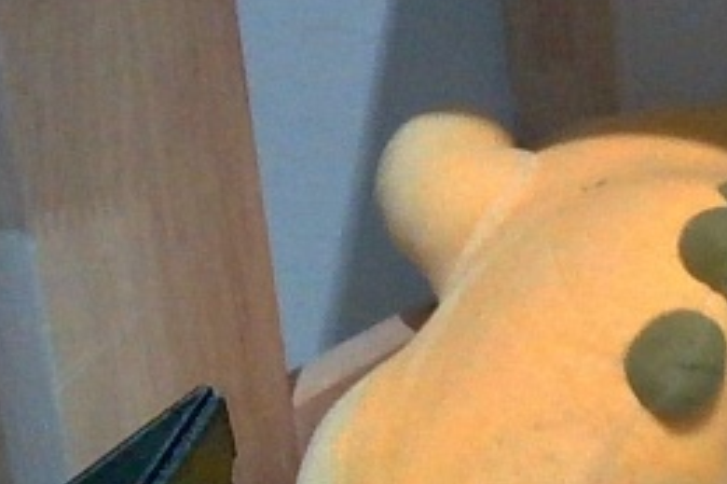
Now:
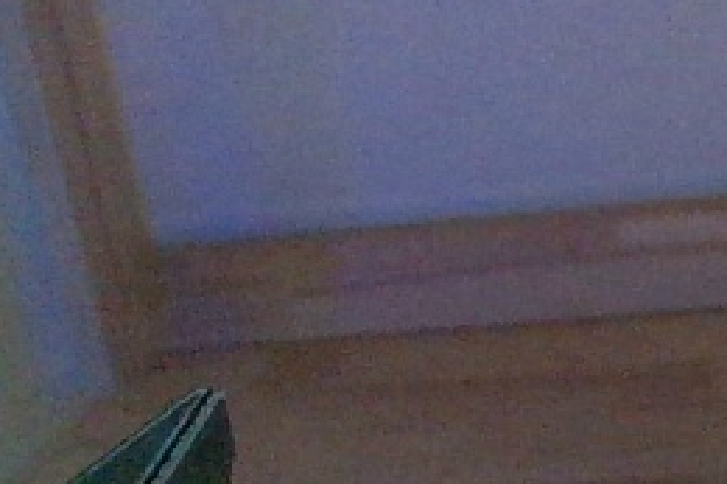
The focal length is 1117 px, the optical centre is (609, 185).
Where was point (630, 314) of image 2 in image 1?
out of view
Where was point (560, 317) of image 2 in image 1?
out of view
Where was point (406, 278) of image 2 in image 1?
out of view
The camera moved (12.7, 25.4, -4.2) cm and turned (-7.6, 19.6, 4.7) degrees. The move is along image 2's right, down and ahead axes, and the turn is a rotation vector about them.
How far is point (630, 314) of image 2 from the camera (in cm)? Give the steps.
In image 1: out of view, so can't triangulate
Estimated depth ≈ 59.8 cm
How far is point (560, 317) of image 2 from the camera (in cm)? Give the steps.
In image 1: out of view, so can't triangulate
Estimated depth ≈ 60.2 cm
